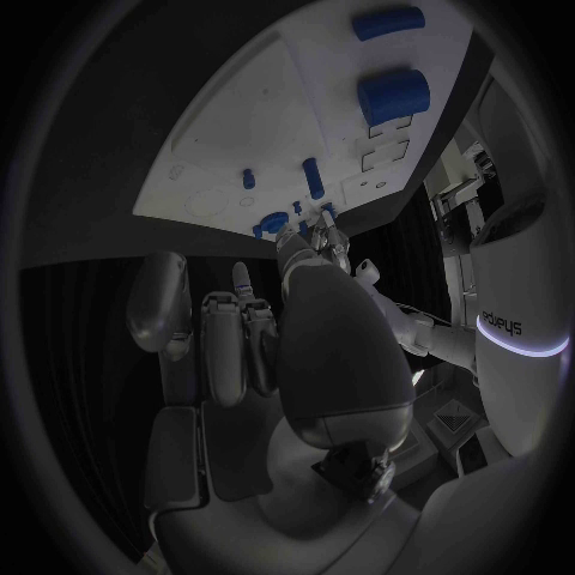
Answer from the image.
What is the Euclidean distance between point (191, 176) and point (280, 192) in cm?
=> 13.8 cm
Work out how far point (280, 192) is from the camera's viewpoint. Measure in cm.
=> 23.9 cm
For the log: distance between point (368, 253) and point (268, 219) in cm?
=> 134.1 cm
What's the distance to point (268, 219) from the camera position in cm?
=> 30.5 cm
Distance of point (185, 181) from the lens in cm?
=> 14.9 cm
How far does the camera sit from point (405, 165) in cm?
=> 21.1 cm
